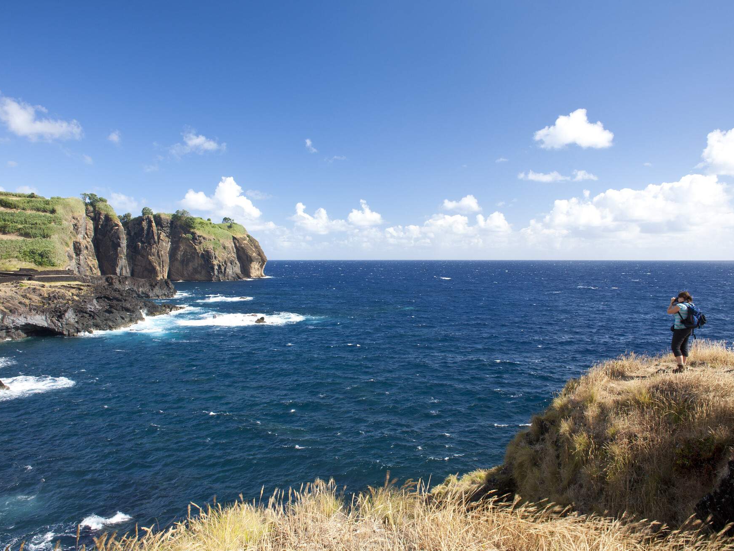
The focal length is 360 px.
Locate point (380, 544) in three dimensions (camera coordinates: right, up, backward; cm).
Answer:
(21, -421, -561)

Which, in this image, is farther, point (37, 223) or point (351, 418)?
point (37, 223)

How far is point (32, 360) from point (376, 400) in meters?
34.5

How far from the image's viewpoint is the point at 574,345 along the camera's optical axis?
40840mm

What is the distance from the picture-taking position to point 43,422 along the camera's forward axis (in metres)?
23.2

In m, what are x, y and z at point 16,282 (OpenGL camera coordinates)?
(-46.53, -1.05, -47.73)

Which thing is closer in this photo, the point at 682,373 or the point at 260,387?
the point at 682,373

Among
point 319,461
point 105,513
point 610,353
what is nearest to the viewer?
point 105,513

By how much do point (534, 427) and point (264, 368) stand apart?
2731 centimetres

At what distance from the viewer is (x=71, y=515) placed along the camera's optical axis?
1544 centimetres

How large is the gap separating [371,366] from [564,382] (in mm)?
16576

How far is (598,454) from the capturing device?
8972mm

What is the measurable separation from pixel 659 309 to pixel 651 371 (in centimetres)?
6605

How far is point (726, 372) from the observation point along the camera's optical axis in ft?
31.8

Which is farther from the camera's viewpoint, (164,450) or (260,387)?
(260,387)

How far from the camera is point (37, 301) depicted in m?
45.0

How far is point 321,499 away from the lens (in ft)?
24.9

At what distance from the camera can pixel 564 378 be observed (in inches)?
1182

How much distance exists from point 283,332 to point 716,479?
4549 centimetres

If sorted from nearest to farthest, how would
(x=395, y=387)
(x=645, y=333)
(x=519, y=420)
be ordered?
(x=519, y=420) < (x=395, y=387) < (x=645, y=333)

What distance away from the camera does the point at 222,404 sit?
26262mm

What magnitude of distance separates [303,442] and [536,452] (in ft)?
46.8

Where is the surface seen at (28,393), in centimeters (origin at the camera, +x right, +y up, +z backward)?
(-2562, -899, -2718)
